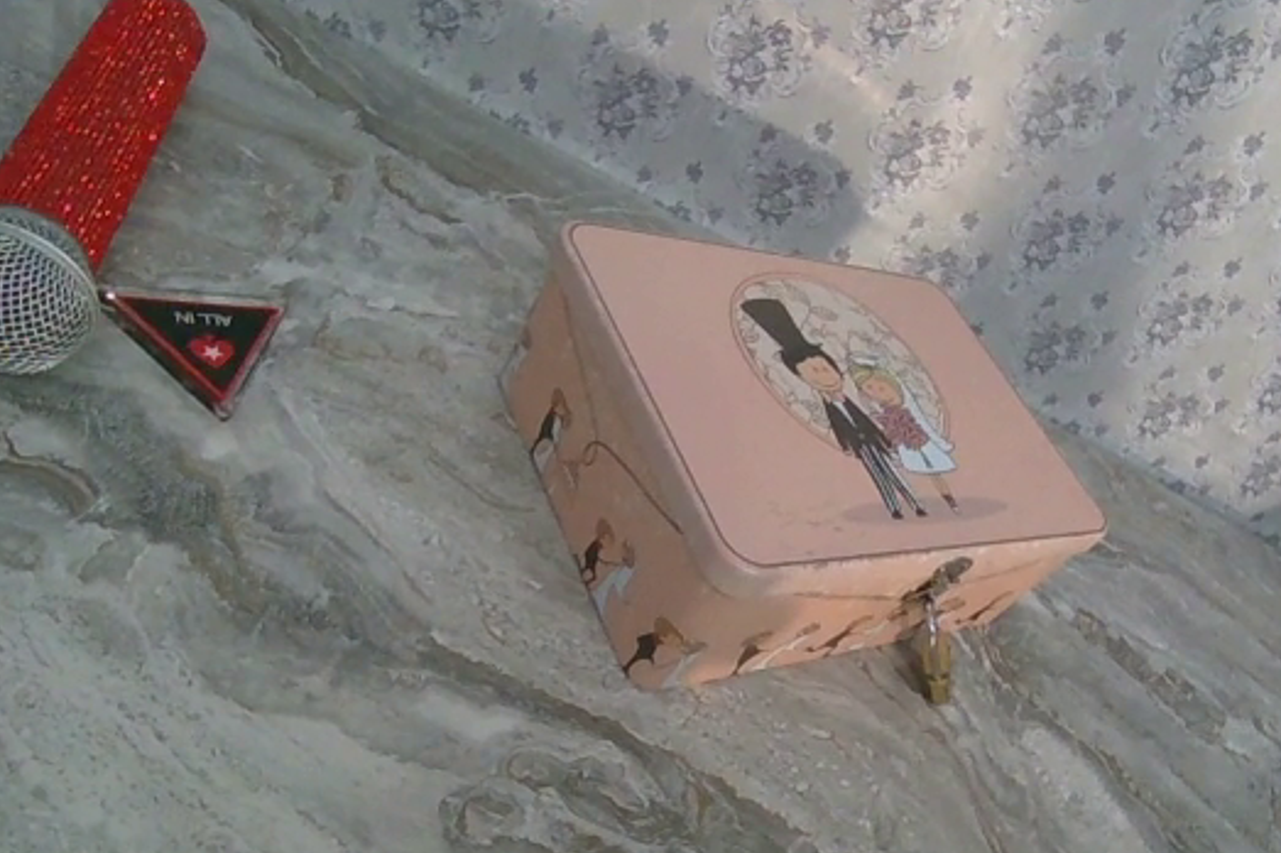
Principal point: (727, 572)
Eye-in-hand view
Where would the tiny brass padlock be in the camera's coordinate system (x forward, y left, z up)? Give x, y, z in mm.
(434, -94, -39)

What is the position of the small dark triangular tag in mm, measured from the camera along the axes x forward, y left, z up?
(362, 201, 88)

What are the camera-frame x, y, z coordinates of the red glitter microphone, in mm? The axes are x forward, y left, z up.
(345, 235, 147)

